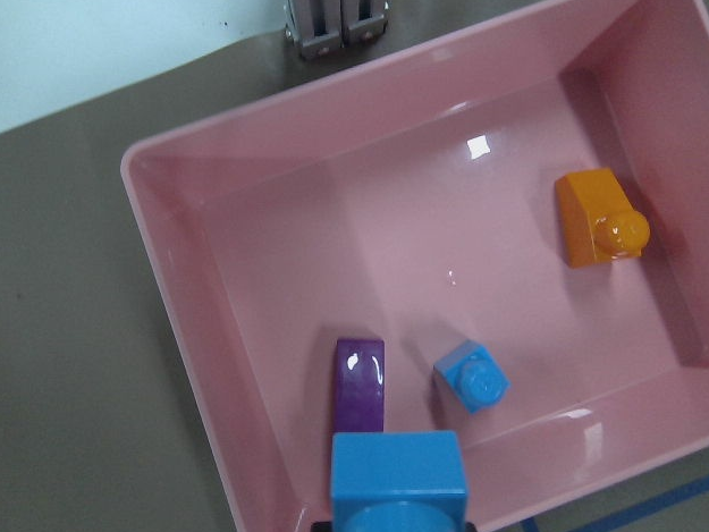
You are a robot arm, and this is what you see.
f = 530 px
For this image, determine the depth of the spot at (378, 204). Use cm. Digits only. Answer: 38
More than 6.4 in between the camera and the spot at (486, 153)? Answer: yes
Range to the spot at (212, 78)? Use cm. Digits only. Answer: 39
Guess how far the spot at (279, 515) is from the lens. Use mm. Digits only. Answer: 315
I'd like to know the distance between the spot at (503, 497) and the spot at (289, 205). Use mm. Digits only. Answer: 231
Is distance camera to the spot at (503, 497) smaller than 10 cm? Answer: no
